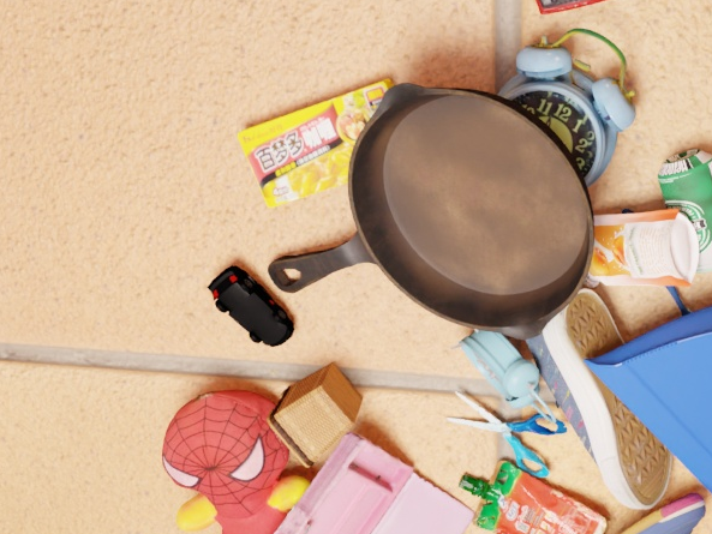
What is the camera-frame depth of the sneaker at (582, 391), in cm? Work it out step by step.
Edges: (560, 311), (651, 508)
Real size across the view ≈ 20.7 cm
Size in pixels = √((651 − 560)² + (508 − 311)²) = 217 px
Focal length ≈ 1100 px
Depth = focal length × real size ÷ size in pixels = 1100 × 20.7 ÷ 217 = 104.9 cm
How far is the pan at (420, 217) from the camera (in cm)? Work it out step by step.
Edges: (274, 260), (554, 315)
Real size across the view ≈ 25.6 cm
Size in pixels = √((554 − 274)² + (315 − 260)²) = 285 px
Depth = focal length × real size ÷ size in pixels = 1100 × 25.6 ÷ 285 = 98.8 cm
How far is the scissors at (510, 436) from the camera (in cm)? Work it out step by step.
Edges: (456, 391), (565, 432)
Real size across the view ≈ 11.4 cm
Size in pixels = √((565 − 456)² + (432 − 391)²) = 116 px
Depth = focal length × real size ÷ size in pixels = 1100 × 11.4 ÷ 116 = 108.1 cm
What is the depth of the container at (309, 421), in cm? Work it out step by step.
Edges: (284, 443), (352, 383)
Real size across the view ≈ 8.8 cm
Size in pixels = √((352 − 284)² + (443 − 383)²) = 91 px
Depth = focal length × real size ÷ size in pixels = 1100 × 8.8 ÷ 91 = 106.4 cm
